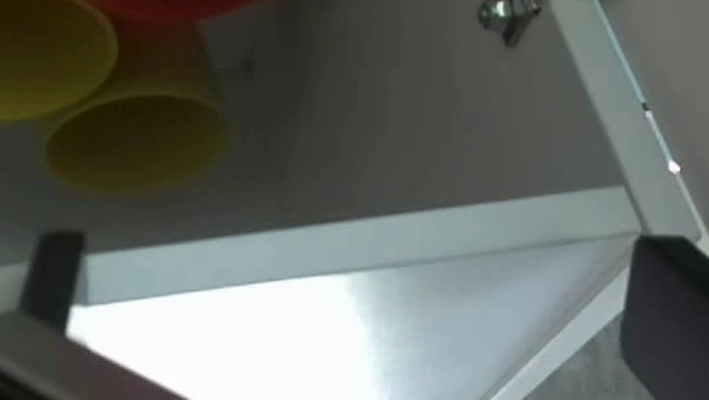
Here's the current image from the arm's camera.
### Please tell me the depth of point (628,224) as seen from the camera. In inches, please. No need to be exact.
7

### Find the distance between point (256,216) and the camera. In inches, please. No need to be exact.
18

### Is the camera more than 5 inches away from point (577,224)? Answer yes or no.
yes

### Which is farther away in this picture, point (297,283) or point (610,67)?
point (610,67)

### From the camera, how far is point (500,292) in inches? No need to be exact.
8

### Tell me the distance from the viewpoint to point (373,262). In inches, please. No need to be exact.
7

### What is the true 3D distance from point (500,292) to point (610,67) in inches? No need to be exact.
2

